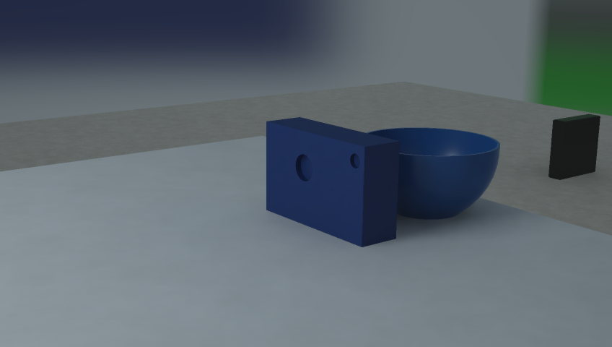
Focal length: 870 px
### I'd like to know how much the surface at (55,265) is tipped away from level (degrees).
0°

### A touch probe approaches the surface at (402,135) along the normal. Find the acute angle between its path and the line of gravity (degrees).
88°

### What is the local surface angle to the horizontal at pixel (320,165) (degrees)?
90°

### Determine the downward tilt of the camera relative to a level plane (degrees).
14°

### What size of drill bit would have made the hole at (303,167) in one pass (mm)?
31 millimetres

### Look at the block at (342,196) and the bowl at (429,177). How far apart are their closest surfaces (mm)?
25 millimetres

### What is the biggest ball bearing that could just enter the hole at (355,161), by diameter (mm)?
16 millimetres

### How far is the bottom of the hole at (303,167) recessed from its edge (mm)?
8 millimetres

